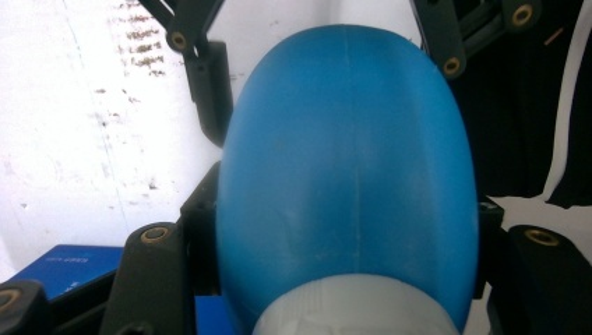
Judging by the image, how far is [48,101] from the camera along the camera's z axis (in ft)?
0.94

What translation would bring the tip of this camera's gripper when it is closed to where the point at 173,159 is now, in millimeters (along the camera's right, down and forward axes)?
(-133, -15, 190)

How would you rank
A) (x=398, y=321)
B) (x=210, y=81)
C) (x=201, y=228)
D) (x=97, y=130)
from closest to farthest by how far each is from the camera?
(x=398, y=321) < (x=201, y=228) < (x=210, y=81) < (x=97, y=130)

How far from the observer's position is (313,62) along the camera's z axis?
72 mm

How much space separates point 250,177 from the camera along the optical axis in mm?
68

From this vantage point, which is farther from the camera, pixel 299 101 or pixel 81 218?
pixel 81 218

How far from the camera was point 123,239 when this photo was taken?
13.53 inches

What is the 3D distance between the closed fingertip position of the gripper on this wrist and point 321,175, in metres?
0.05

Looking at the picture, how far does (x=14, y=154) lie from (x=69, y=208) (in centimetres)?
7.5

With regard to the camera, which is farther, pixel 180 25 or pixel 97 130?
pixel 97 130

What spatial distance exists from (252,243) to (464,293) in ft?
0.16

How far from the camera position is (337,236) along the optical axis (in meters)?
0.06

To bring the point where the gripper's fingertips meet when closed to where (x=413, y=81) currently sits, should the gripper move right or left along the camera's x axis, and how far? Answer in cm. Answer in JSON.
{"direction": "right", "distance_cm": 1.8}

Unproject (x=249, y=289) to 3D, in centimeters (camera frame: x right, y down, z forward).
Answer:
(-1.0, 2.7, 6.7)

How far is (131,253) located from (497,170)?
0.46 metres

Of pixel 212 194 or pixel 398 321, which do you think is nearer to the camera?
pixel 398 321

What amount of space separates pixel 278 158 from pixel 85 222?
1.196ft

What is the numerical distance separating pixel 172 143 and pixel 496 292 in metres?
0.29

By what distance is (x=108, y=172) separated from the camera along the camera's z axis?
0.31m

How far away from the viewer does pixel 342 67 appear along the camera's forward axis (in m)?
0.07

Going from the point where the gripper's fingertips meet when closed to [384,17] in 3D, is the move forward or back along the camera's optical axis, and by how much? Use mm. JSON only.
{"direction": "forward", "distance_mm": 134}

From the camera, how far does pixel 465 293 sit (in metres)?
0.07

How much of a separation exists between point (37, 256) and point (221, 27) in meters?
0.35

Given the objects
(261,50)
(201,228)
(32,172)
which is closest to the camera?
(201,228)

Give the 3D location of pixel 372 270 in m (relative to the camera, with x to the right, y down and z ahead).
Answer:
(0.016, 0.021, 0.062)

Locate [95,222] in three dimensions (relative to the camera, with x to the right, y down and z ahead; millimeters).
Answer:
(-226, 62, 338)

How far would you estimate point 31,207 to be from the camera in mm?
335
